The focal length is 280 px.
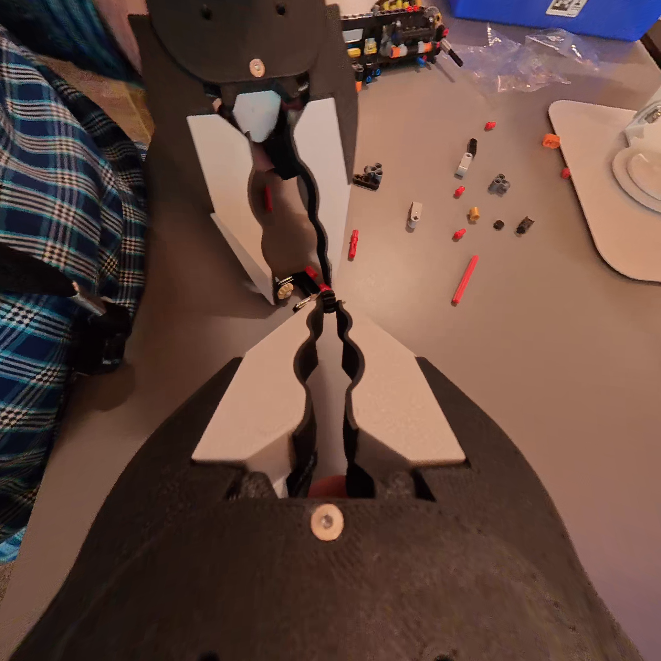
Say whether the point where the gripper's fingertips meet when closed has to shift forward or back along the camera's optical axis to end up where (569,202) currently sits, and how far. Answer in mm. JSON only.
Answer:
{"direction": "forward", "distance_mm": 103}

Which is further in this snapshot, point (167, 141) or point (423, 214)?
point (423, 214)

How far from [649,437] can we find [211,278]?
1.023 ft

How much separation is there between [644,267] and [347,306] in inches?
11.01

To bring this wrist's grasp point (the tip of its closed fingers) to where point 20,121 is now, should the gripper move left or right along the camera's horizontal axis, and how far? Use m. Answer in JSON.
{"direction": "left", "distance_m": 0.141}

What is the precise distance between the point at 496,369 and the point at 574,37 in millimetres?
456

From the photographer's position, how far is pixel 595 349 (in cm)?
20.3

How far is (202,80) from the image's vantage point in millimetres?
121

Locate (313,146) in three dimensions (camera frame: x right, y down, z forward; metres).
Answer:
(-0.009, -0.097, 0.147)

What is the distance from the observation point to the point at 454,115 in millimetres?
283

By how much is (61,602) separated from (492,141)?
385 mm

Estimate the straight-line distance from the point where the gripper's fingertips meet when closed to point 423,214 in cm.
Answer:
13.9

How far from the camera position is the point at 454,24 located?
0.35 metres

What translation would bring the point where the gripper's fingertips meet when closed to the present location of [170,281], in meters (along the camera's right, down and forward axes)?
(-0.109, -0.018, 0.035)

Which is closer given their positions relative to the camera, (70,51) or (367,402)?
(367,402)

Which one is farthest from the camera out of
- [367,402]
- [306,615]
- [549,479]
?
[549,479]

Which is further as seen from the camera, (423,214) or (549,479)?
(423,214)

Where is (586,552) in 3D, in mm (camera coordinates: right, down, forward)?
(144, 124, 156)

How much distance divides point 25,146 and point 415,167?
0.26 m

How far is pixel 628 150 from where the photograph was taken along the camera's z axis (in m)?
0.28

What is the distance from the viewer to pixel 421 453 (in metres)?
0.07

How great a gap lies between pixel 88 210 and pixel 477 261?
249mm

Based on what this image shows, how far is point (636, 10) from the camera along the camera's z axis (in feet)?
1.14

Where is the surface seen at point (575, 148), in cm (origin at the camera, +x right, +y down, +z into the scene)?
(24.6, -18.3, 27.9)

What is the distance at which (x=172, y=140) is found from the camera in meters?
0.13

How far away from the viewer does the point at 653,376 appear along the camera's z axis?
20.0 centimetres

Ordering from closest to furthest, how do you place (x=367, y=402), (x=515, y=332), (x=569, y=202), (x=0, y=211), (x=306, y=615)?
(x=306, y=615) → (x=367, y=402) → (x=0, y=211) → (x=515, y=332) → (x=569, y=202)
